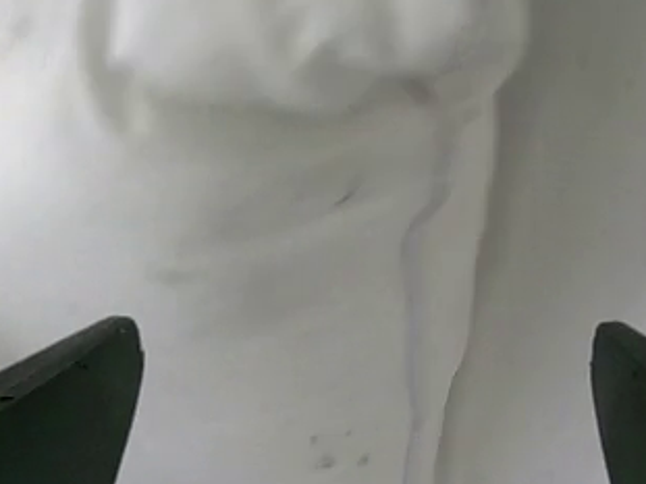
| the point at 555,92 farther than the point at 50,389 by | 8.1 inches |
| spatial distance the point at 100,426 to the point at 509,266 | 9.6 inches |
| est. distance the point at 576,480 to the point at 50,389 | 10.8 inches |
| depth of the point at 509,266 | 13.7 inches |
| the point at 576,480 depth estimate | 13.2 inches |
| farther one between the point at 100,426 and the point at 586,163 | the point at 586,163 |
| depth to the point at 615,119 | 12.0 inches |
